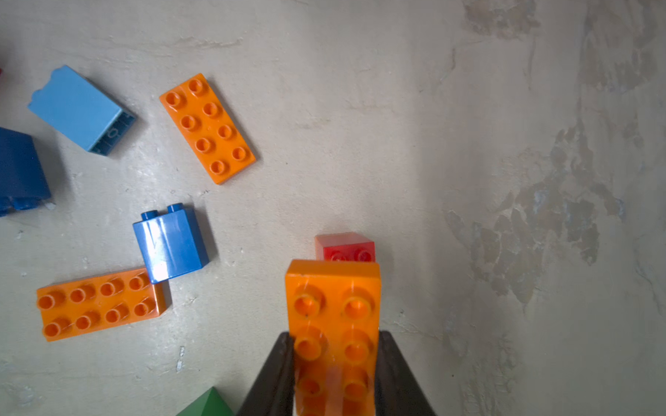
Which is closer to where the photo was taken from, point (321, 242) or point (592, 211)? point (321, 242)
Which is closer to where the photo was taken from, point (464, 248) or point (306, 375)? point (306, 375)
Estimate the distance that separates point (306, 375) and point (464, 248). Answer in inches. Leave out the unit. 7.3
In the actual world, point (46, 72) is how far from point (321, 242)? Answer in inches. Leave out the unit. 8.0
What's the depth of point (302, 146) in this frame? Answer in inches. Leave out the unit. 7.6
